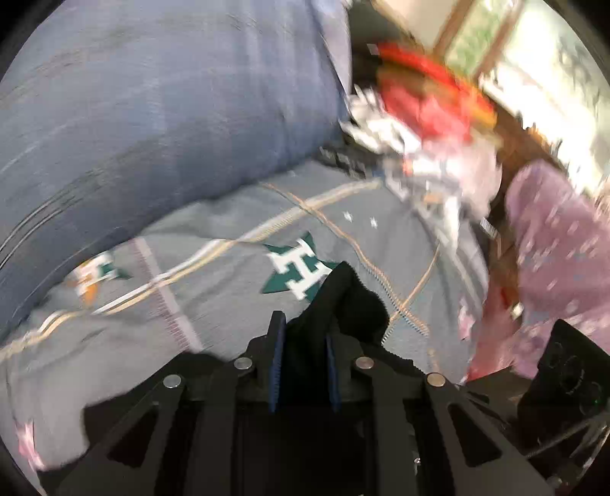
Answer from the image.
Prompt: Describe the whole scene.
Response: A black gripper is over a piece of black fabric lying on a grey bedspread decorated with stars and stripes. A large blue plaid pillow or cushion fills the upper left. On the right, the blurry background has a cluttered pile of red, orange and white items, a pinkish-purple patterned cloth and a bright area.

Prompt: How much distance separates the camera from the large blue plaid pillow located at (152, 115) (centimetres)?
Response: Its depth is about 19 centimeters.

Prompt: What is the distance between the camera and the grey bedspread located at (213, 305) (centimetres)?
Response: It's 22 centimeters away.

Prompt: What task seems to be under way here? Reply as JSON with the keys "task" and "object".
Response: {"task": "picking up or handling a piece of cloth", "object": "black fabric"}

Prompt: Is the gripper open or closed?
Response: The gripper looks partly open, with dark fabric between its fingers.

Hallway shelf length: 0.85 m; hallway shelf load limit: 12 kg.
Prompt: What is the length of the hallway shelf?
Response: 0.85 m

